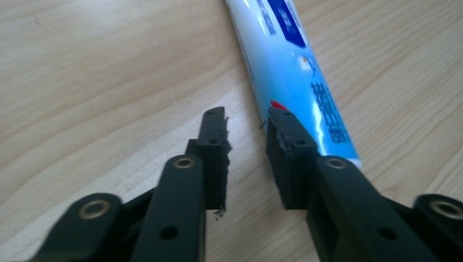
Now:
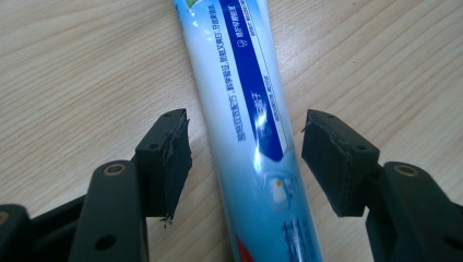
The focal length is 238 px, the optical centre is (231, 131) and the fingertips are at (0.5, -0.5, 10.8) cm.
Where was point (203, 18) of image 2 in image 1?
out of view
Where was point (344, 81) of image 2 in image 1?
[345, 30]
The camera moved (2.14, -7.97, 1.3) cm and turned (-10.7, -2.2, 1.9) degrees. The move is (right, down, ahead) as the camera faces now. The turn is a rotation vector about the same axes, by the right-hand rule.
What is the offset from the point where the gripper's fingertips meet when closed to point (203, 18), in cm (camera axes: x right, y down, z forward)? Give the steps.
Match in image 1: out of view, so can't triangulate
Depth by eye ≈ 12.0 cm
Right of the camera = (x − centre x) × depth / focal length = (203 − 231) × 12.0 / 238 = -1.4 cm
Down from the camera = (y − centre y) × depth / focal length = (18 − 131) × 12.0 / 238 = -5.7 cm
From the fingertips = (right, down, depth) − fingertips = (-1.4, -5.7, 12.0) − (0.5, -0.5, 10.8) = (-1.9, -5.2, 1.2) cm
If I closed now, would that point be between the fingertips? no
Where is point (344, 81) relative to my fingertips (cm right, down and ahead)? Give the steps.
Match in image 1: (345, 30)
Lens distortion: small
Corrected for the turn = (345, 30) rotated by (10.7, 2.2, -1.9) degrees = (365, -35)
Shift in y = -35 − 81 = -116 px
Pixels from centre = -35 − 131 = -166 px
Depth = (focal length × move down − pixels from centre × move ahead) / shift = (238 × (-7.97) − (-166) × 1.3) / (-116) = (-1896.86 − (-215.8)) / (-116) = -1681.06 / (-116) = 14.5 cm
Right of the camera = (x − centre x) × depth / focal length = (344 − 231) × 14.5 / 238 = 6.9 cm
Down from the camera = (y − centre y) × depth / focal length = (81 − 131) × 14.5 / 238 = -3.0 cm
From the fingertips = (right, down, depth) − fingertips = (6.9, -3.0, 14.5) − (0.5, -0.5, 10.8) = (6.4, -2.5, 3.7) cm
If I closed now, would that point be between the fingertips? no
